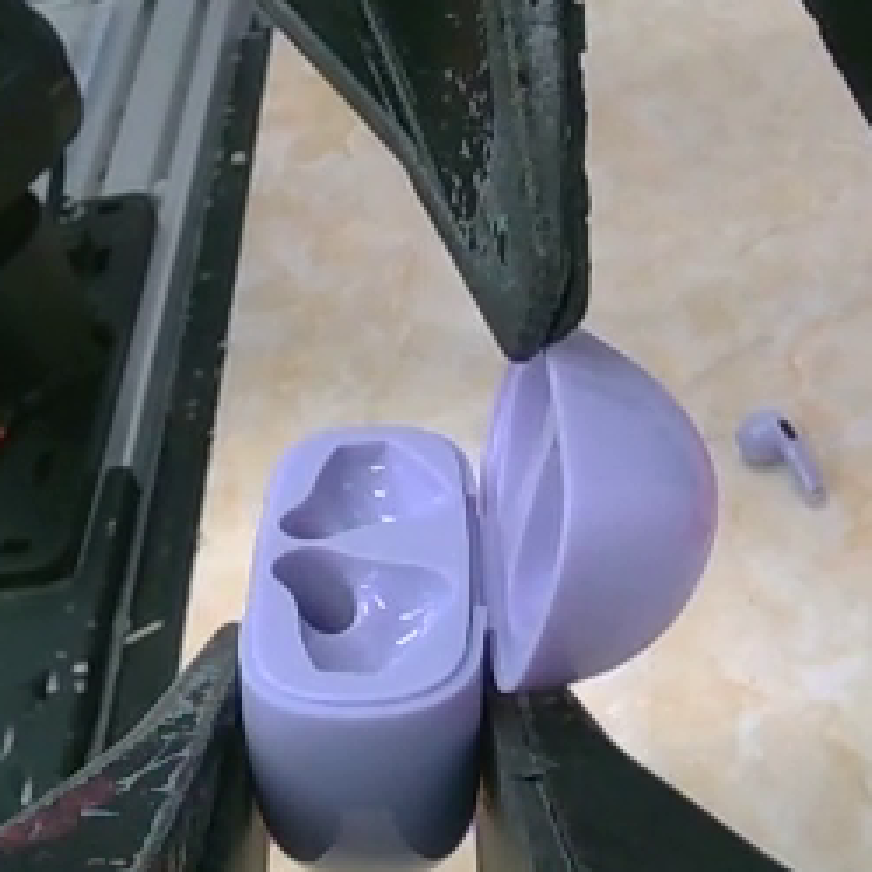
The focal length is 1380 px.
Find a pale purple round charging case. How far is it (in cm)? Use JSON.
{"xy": [411, 576], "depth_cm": 12.0}
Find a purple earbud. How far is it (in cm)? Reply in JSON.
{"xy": [768, 443], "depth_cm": 39.9}
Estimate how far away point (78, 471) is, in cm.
45.4
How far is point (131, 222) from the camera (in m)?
0.55
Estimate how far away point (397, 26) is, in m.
0.14
